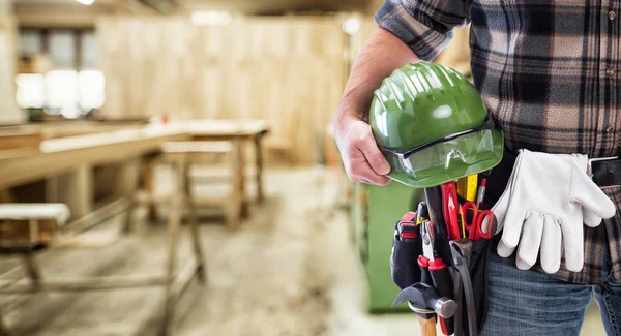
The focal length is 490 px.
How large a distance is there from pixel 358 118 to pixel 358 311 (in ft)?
7.19

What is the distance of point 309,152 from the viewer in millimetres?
9180

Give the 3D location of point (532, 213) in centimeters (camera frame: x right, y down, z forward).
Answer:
(32, 7, 71)

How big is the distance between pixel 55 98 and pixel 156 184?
8.04m

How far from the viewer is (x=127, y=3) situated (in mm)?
11234

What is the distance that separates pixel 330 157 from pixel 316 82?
4.59 meters

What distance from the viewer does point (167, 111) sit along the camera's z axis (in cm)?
894

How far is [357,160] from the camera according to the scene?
67 cm

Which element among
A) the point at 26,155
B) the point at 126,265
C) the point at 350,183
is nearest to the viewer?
the point at 26,155

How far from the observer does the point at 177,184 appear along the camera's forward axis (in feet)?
9.15

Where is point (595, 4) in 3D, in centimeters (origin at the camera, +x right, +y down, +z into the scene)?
(40, -23, 69)

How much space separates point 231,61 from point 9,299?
258 inches

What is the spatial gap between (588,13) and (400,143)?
34 centimetres

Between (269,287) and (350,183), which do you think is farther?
(350,183)

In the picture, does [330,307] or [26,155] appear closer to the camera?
[26,155]

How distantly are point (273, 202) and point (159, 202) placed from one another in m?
1.58

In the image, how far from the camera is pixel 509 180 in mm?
727

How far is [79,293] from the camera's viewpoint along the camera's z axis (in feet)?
9.96

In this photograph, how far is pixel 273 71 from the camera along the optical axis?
350 inches

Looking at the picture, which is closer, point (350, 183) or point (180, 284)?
point (180, 284)

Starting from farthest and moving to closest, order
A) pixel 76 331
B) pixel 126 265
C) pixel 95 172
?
pixel 95 172 > pixel 126 265 > pixel 76 331

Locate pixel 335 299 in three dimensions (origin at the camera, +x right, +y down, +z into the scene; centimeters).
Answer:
(15, 78, 291)

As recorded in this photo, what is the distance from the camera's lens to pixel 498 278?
733 mm
